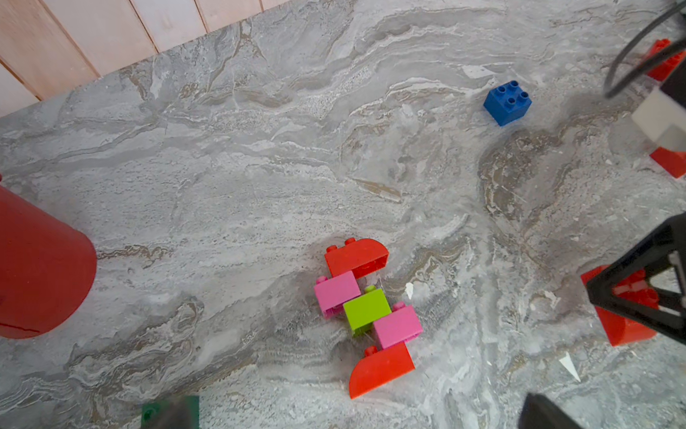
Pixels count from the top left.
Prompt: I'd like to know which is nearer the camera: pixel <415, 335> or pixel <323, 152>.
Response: pixel <415, 335>

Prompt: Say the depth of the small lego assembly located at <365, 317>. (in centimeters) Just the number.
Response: 24.7

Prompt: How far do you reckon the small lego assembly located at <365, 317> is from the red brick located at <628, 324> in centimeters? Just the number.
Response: 16.7

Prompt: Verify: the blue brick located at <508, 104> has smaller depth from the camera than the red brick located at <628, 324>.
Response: No.

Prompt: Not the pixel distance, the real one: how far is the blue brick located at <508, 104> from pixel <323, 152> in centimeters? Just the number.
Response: 19.0

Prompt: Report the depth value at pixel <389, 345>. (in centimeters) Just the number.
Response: 23.8

